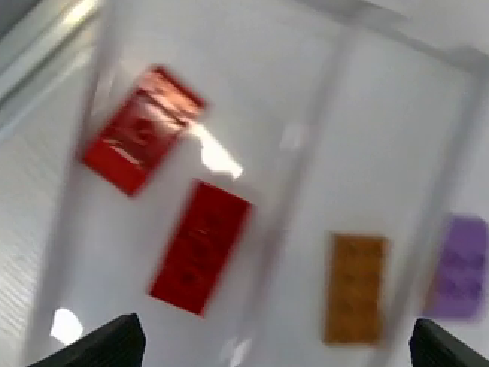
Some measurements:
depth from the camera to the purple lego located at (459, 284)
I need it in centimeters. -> Approx. 33.3 centimeters
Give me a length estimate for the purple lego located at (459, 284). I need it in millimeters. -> Approx. 60 millimeters
